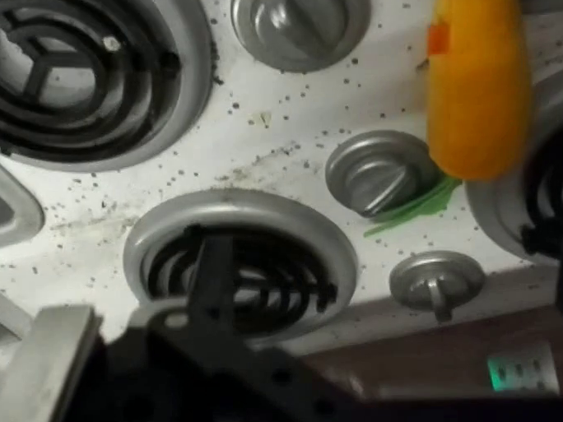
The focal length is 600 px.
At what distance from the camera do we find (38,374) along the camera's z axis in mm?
94

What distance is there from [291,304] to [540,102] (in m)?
0.180

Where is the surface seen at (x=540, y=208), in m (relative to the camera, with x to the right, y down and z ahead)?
(0.124, -0.001, 0.286)

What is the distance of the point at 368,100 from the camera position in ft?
0.865

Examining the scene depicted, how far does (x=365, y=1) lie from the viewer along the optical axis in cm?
22.6

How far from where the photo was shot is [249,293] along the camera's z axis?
349 millimetres

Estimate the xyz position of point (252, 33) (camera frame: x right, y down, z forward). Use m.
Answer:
(-0.012, -0.071, 0.239)

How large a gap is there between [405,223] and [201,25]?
152mm

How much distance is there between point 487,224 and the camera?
302 millimetres

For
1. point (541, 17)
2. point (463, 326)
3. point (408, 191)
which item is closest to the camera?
point (541, 17)

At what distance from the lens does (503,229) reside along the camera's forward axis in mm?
302

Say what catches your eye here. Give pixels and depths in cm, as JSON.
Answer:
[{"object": "knob", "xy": [377, 174], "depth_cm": 28.8}]

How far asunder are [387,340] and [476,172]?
0.196 meters

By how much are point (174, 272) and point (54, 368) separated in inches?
9.80

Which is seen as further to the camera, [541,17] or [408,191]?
[408,191]

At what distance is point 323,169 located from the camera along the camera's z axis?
297 millimetres

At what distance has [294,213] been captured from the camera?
1.022ft

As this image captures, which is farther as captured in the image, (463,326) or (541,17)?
(463,326)
